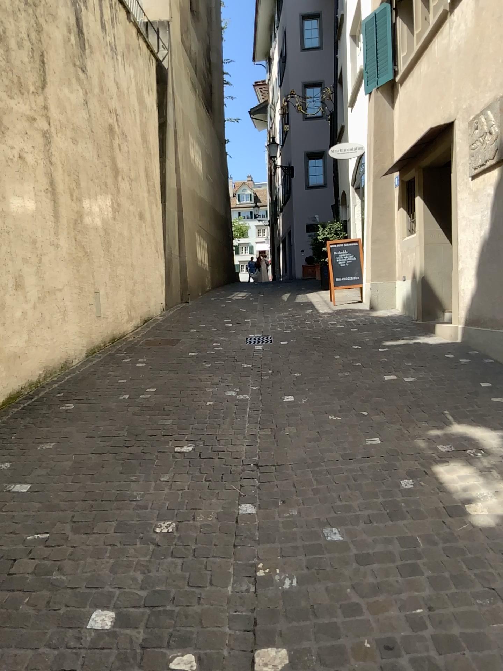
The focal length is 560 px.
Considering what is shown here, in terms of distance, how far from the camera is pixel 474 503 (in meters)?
2.82

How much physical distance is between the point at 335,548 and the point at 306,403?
205 centimetres

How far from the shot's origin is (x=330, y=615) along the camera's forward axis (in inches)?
83.2

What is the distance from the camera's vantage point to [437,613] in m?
2.07

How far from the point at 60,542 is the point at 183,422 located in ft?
5.39

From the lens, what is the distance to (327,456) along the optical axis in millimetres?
3533

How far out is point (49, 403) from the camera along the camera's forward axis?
4.76m

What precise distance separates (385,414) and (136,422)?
1.88m

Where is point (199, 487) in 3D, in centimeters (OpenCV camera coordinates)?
(-30, 88, 317)

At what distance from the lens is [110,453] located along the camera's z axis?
365 cm

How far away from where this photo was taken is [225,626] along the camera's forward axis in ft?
6.84

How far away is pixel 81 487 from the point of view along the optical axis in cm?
318

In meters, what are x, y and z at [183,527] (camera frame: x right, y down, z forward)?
(-0.34, 0.96, 2.76)

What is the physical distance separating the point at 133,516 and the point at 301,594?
1.02 m

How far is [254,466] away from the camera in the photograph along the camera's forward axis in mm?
3438

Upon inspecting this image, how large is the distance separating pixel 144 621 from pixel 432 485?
5.57ft

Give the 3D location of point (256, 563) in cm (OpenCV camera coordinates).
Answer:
(2, 102, 246)
